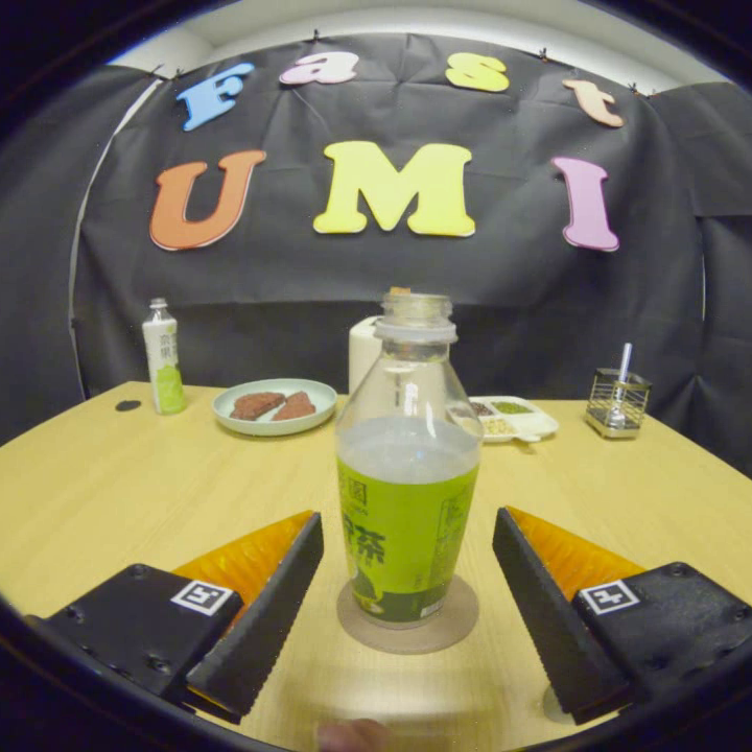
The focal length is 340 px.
<question>What's the depth to the bottle seen at [409, 429]?
1) 0.122 meters 2) 0.358 meters 3) 0.209 meters</question>
<answer>1</answer>
<question>Give your best guess for how wide the bottle seen at [409, 429] is.
1) 0.035 meters 2) 0.055 meters</question>
<answer>2</answer>
